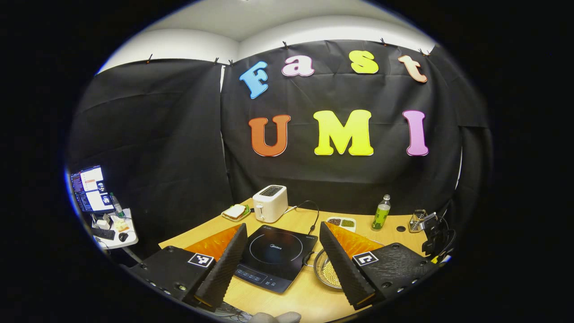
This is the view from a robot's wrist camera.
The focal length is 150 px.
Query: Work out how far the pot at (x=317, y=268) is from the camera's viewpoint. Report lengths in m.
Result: 0.323 metres
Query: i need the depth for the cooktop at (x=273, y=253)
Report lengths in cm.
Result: 40.3 centimetres
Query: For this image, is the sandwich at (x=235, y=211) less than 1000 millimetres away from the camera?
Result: yes
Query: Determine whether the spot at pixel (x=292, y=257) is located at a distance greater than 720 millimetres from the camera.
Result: no
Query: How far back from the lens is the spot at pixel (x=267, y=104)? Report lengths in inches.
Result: 33.8 inches
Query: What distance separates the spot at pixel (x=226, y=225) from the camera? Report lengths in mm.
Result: 625 millimetres
